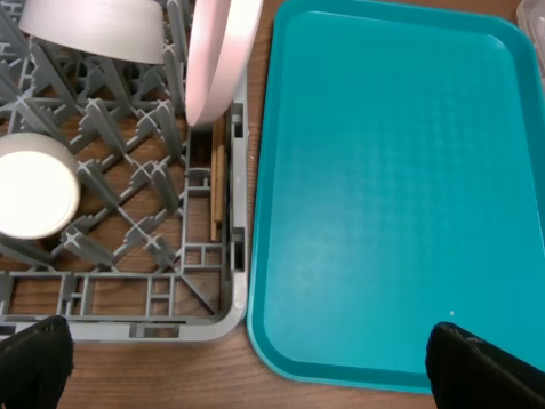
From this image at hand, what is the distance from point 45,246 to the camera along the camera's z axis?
0.308 meters

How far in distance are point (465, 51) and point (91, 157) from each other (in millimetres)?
434

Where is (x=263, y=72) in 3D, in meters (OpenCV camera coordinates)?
(-0.011, -0.144, 0.407)

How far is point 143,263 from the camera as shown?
0.317 m

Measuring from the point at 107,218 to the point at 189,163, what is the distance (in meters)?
0.090

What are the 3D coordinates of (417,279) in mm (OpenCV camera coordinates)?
(134, 69, 351)

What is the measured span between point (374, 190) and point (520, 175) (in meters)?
0.162

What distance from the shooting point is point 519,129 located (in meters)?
0.420

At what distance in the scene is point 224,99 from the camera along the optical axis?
0.848 feet

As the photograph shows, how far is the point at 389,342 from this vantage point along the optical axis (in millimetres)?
329

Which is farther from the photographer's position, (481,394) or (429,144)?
(429,144)

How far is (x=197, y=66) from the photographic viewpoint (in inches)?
13.71

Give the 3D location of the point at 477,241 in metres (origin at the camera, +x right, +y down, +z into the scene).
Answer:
(0.198, 0.036, 0.370)

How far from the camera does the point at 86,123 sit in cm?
32.5

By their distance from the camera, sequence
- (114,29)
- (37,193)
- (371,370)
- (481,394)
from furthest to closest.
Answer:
(371,370)
(114,29)
(37,193)
(481,394)

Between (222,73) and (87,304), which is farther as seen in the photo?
(87,304)

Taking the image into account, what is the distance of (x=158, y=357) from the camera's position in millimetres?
301

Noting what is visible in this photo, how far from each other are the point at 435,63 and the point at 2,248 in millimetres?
462

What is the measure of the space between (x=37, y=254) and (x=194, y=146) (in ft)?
0.546

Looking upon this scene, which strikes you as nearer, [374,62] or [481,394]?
[481,394]

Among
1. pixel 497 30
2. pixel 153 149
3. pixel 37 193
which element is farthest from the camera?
pixel 497 30

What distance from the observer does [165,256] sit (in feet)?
0.988

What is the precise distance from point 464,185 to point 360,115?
0.128 meters
